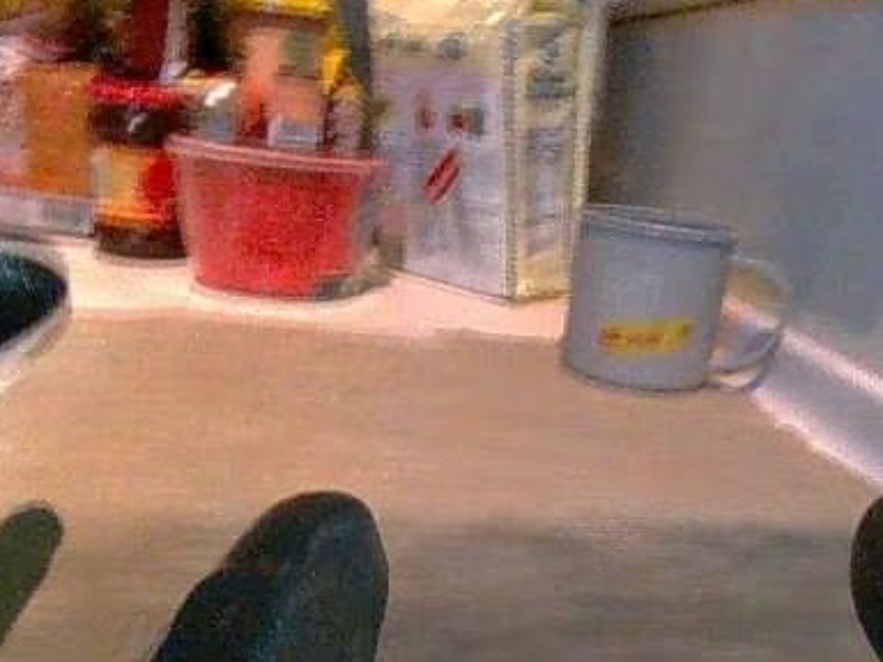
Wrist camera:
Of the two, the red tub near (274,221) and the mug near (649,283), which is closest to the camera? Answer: the mug
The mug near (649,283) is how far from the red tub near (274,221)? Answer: 9.1 in
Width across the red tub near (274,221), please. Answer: 4.2 in
